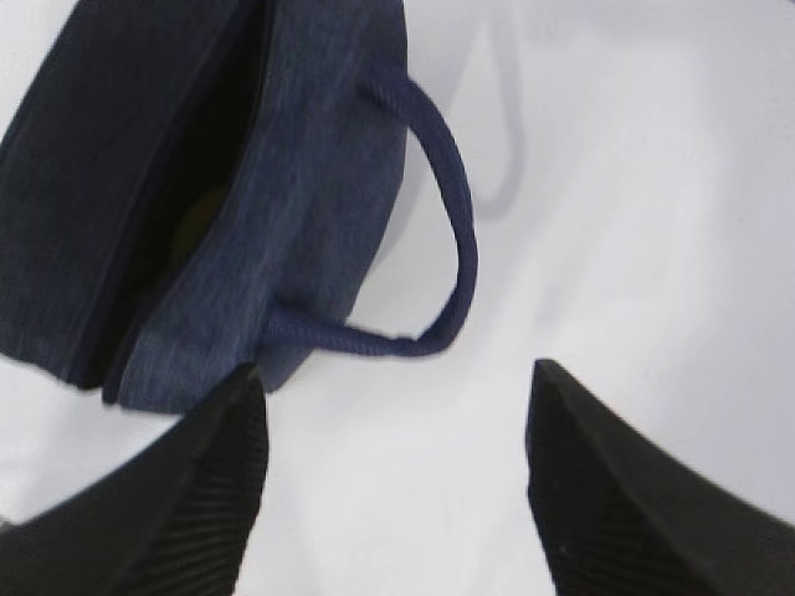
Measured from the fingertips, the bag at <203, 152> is 18 centimeters away.
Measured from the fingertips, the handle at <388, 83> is 16 centimeters away.
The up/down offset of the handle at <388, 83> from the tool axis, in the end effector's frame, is 4 centimeters up.
